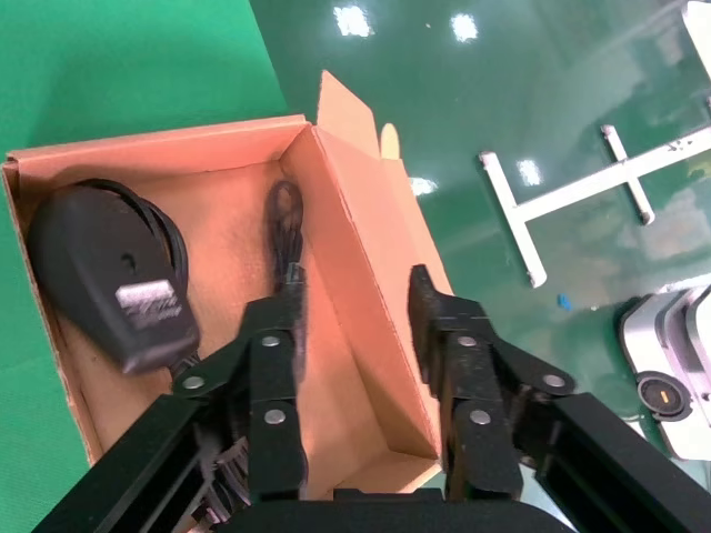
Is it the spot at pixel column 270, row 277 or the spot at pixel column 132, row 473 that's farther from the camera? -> The spot at pixel column 270, row 277
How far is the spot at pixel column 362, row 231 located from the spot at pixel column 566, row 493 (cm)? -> 24.1cm
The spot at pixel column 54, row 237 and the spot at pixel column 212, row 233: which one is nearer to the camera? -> The spot at pixel column 54, row 237
